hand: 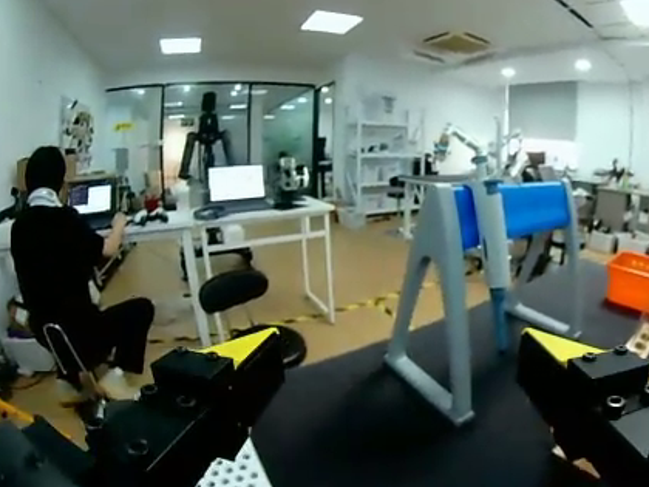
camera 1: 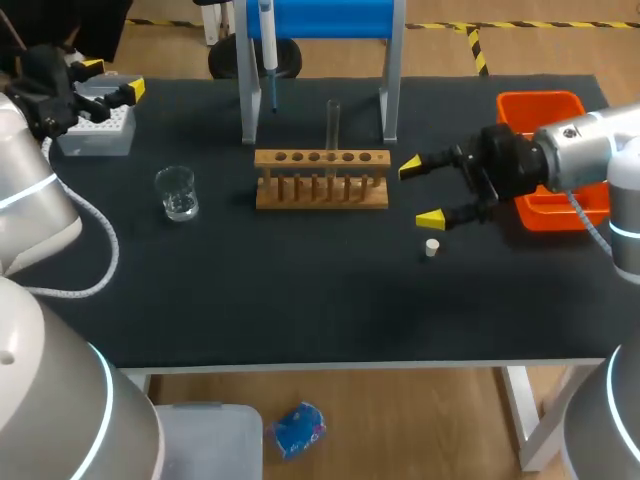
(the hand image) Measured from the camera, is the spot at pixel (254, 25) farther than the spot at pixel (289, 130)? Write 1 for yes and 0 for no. 0
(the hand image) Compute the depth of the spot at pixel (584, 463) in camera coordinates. About 0.7 ft.
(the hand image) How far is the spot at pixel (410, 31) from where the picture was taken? About 11.0 ft.
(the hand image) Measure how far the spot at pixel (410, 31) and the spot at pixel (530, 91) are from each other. About 10.6 ft.
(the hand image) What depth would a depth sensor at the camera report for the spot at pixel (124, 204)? About 13.8 ft.
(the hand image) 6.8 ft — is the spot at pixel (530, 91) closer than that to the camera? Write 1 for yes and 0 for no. 0
